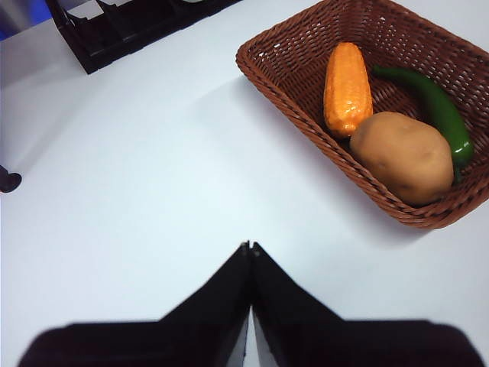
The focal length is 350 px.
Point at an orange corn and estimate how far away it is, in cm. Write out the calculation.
Location: (345, 87)
Opposite edges: (324, 90), (370, 90)
Size in pixels = 370 - 324 = 46 px
Actual size ≈ 4.7 cm
Depth = focal length · actual size / size in pixels = 350 · 4.7 / 46 = 35.8 cm
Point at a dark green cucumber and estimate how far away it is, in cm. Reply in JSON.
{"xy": [432, 107], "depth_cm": 35.5}
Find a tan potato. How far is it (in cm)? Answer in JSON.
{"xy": [403, 157], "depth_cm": 28.6}
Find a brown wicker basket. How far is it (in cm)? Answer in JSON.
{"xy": [290, 53], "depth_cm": 42.6}
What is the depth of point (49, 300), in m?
0.34
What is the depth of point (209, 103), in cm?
45.4
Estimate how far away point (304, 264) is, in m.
0.32
